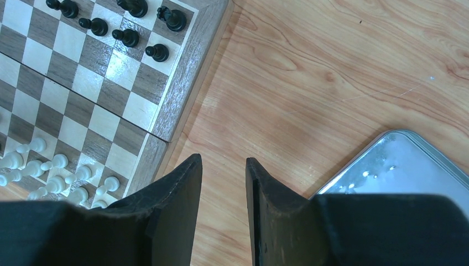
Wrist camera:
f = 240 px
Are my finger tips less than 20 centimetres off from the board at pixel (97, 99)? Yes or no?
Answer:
yes
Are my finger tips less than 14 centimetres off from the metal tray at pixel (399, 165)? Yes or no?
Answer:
no
